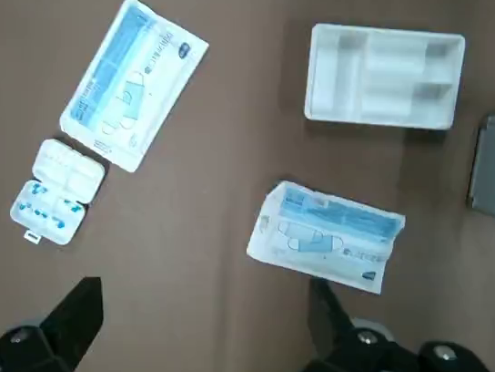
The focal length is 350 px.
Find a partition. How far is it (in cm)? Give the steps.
Position in the image: (383, 76)
Edges: (307, 71), (460, 83)
Size in the image = √((460 − 307)² + (83 − 71)²) = 153 px
True size ≈ 23.8 cm
Distance from the camera = focal length × true size / size in the image = 350 × 23.8 / 153 = 54.4 cm
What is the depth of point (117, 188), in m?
0.600
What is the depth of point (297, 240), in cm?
59.9
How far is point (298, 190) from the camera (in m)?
0.589
